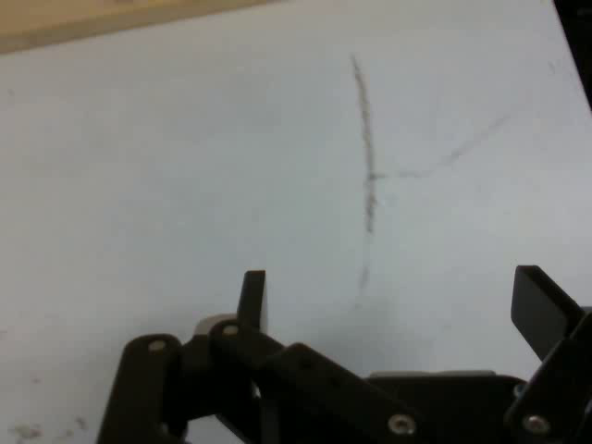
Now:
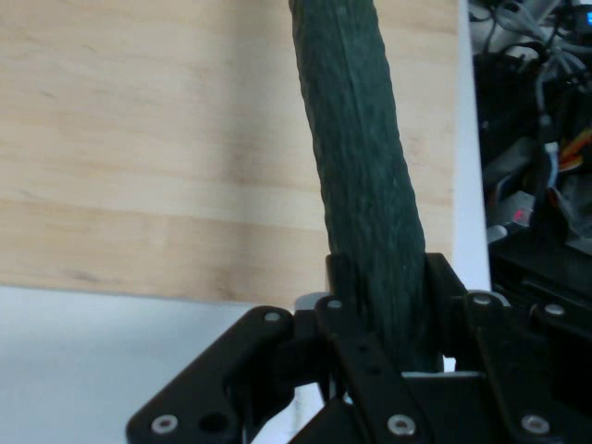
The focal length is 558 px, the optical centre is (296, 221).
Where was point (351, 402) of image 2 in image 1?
on the gripper
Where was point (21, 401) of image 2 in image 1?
[108, 127]
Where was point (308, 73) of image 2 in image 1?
out of view
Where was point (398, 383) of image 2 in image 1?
on the gripper
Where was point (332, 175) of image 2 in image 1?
out of view
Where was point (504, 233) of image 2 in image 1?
out of view
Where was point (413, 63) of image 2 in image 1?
out of view
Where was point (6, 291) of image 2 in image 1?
[63, 43]
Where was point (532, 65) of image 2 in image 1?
out of view
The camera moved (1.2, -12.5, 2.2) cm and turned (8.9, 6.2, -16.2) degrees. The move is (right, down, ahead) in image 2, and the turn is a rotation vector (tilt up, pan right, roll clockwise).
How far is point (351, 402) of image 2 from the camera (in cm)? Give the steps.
Same point in image 1: it moves with the camera, so can't triangulate
Estimated depth: about 11.1 cm
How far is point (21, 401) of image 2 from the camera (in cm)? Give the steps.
Same point in image 1: (108, 127)
Lens distortion: small
Without the rotation = (108, 127) rotated by (-8.9, -6.2, 16.2) degrees = (66, 153)
Shift in y = 153 - 401 = -248 px
Pixels from centre = 153 - 221 = -68 px
Depth = (focal length * move down - pixels from centre * move ahead) / shift = (558 * (-12.5) - (-68) * 2.2) / (-248) = (-6975 - (-149.6)) / (-248) = -6825.4 / (-248) = 27.5 cm
